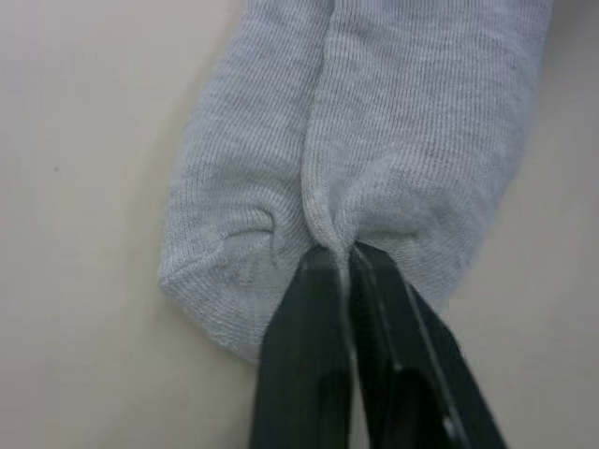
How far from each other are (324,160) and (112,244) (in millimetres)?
59

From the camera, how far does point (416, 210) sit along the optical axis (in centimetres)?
9.4

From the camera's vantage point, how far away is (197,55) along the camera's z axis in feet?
0.348

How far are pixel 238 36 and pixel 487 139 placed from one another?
0.077m

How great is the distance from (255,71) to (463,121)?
59 mm

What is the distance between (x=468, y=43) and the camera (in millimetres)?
105

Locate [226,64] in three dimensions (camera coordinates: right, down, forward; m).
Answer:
(-0.021, -0.046, 0.106)

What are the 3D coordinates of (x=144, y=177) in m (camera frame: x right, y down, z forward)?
(-0.041, -0.012, 0.096)

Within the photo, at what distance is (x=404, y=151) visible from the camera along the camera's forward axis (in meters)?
0.098

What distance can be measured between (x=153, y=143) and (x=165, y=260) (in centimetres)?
3.3

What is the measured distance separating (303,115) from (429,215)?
44 millimetres

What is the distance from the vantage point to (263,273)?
0.312ft

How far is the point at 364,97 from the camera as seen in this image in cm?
10.4

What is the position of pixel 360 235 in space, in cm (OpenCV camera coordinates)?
(1.6, 0.3, 9.5)

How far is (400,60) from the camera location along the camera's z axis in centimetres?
10.7

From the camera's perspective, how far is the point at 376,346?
0.212 feet

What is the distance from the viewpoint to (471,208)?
97 mm
